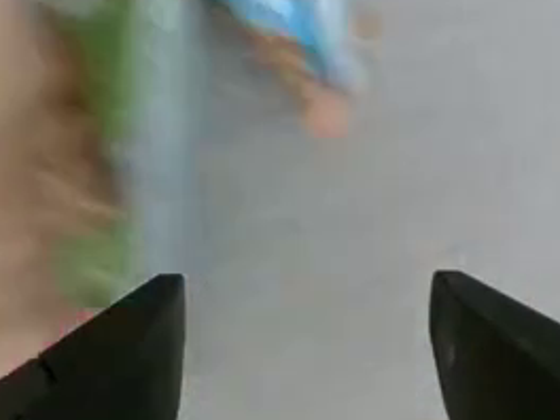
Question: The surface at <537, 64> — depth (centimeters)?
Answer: ~22.6cm

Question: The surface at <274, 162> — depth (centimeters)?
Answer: ~20.7cm

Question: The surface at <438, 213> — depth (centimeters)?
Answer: ~23.9cm

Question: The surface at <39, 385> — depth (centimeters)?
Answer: ~6.8cm

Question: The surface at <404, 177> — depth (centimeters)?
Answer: ~22.7cm

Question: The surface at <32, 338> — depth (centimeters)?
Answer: ~20.5cm

